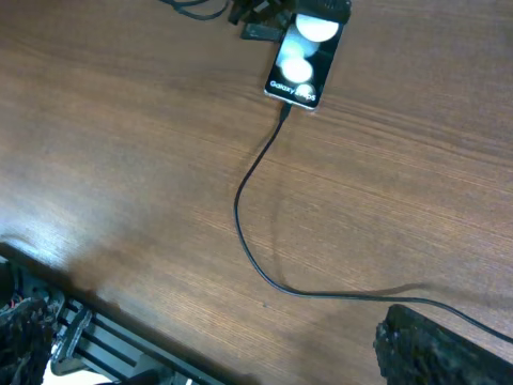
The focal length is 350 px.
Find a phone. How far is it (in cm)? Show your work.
Position in the image: (304, 59)
Edges: (278, 50), (329, 68)
Span in the image = √((329 − 278)² + (68 − 50)²) = 54 px
True span ≈ 7.4 cm
Distance from the camera = focal length × true span / span in the image = 350 × 7.4 / 54 = 48.0 cm
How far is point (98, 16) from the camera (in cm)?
59.8
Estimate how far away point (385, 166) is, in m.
0.398
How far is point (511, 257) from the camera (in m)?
0.341
